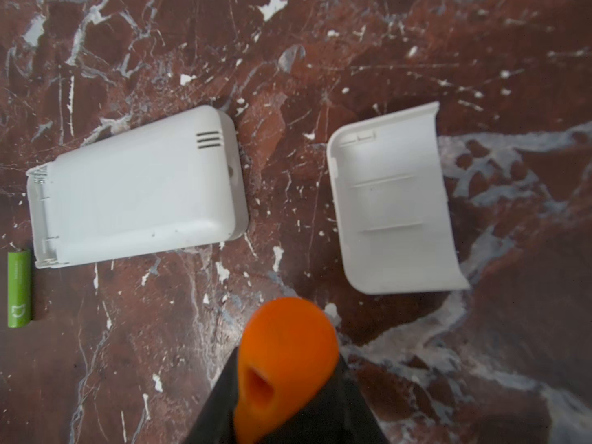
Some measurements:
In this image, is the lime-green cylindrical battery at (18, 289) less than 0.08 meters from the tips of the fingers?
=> No.
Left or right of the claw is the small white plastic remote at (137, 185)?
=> left
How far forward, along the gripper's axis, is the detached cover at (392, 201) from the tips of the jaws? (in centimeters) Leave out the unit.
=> 2.6
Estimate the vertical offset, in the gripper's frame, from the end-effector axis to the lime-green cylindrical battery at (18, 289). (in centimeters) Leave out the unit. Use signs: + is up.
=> -3.1
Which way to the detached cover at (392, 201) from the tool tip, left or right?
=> right
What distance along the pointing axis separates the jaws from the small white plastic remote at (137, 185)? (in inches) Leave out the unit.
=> 1.9
